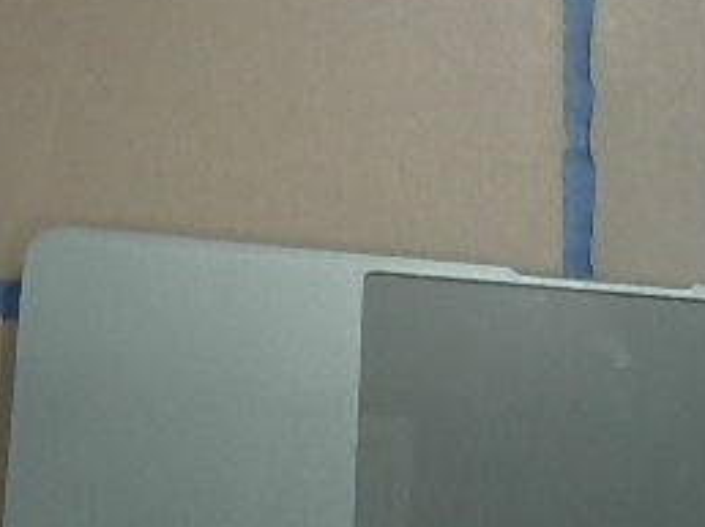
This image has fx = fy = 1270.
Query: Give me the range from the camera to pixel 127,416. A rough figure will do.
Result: around 0.32 meters
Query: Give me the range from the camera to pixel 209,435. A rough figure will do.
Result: around 0.32 meters
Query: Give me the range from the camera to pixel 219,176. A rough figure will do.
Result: around 0.35 meters
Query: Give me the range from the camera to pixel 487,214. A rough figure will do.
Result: around 0.36 meters
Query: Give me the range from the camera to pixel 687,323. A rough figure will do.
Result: around 0.35 meters
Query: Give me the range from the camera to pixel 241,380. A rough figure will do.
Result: around 0.33 meters
